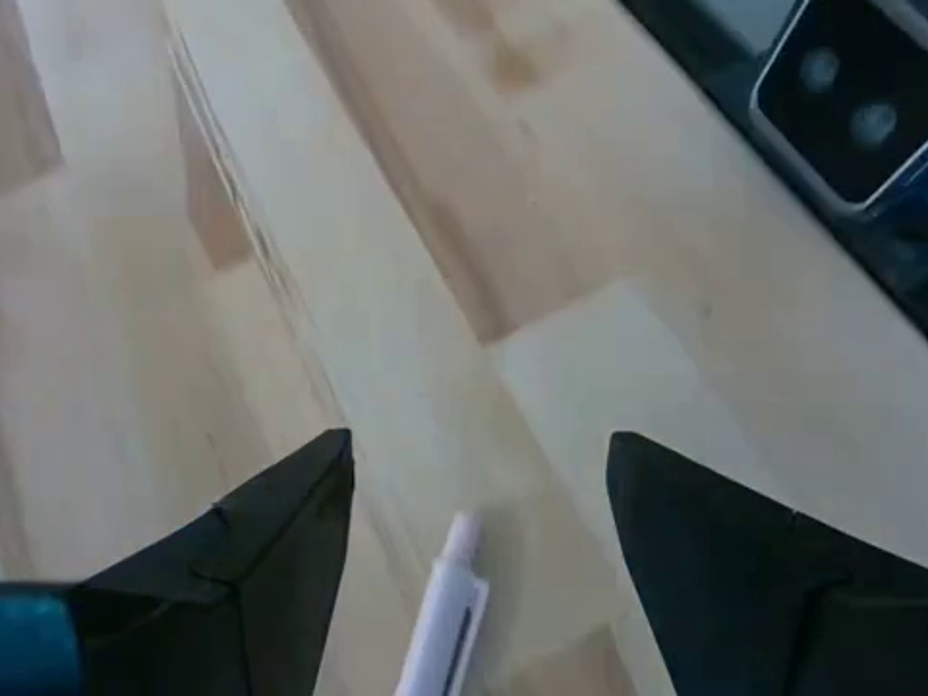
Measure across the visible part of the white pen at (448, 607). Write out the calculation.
Physical span ≈ 1.2 cm
Edges: (424, 601), (480, 617)
Span in pixels = √((480 − 424)² + (617 − 601)²) = 58 px
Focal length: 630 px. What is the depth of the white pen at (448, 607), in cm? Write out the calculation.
Distance from the camera = focal length × physical span ÷ span in pixels = 630 × 1.2 ÷ 58 = 13.0 cm
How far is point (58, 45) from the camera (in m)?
0.205
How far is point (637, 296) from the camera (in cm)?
14.8
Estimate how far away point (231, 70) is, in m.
0.190
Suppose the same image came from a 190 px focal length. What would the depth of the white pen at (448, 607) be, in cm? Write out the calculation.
Distance from the camera = focal length × physical span ÷ span in pixels = 190 × 1.2 ÷ 58 = 3.9 cm
